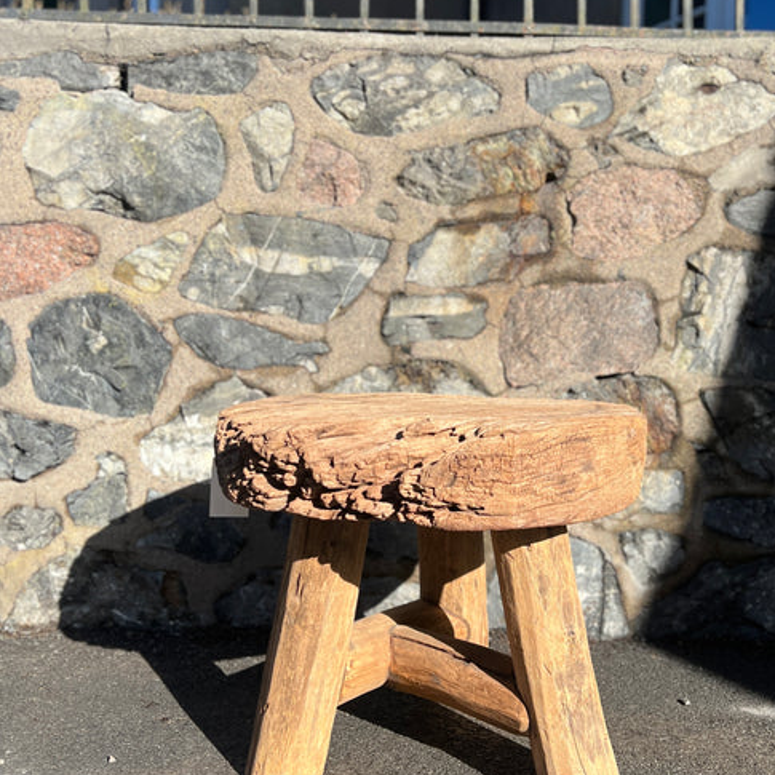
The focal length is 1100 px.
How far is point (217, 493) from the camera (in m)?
2.027
